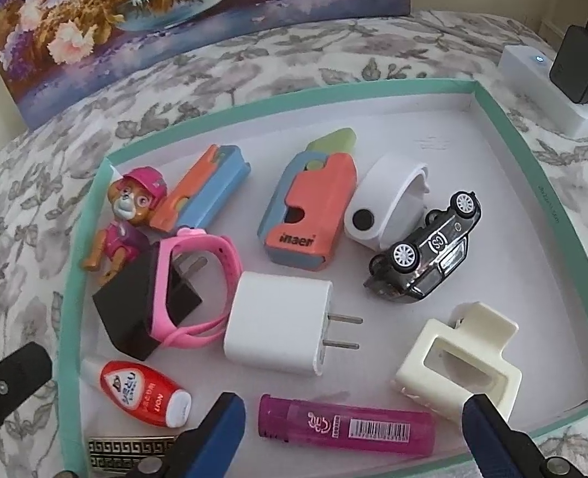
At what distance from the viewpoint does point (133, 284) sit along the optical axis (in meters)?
0.167

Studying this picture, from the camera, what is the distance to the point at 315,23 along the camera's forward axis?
1.192 feet

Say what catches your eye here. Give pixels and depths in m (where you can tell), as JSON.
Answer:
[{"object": "teal-rimmed box", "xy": [575, 267], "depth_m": 0.135}, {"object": "magenta tube", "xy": [347, 425], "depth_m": 0.127}, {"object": "pink watch band", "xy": [196, 293]}]

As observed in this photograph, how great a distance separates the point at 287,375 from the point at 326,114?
0.597 ft

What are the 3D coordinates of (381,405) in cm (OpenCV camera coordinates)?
(4.0, 7.6, 13.8)

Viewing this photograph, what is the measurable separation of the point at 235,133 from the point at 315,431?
20.7 cm

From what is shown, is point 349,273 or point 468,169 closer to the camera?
point 349,273

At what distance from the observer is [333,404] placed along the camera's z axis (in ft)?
0.449

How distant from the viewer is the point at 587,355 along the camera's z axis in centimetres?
11.9

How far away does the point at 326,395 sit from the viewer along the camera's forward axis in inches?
5.72

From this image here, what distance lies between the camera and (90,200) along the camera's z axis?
218 mm

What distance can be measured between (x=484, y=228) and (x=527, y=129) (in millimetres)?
127

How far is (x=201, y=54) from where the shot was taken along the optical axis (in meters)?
0.368

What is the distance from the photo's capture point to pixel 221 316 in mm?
156

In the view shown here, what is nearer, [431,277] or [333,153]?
[431,277]

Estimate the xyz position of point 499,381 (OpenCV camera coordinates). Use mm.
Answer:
(87, 58, 113)

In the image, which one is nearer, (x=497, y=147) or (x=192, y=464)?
(x=192, y=464)
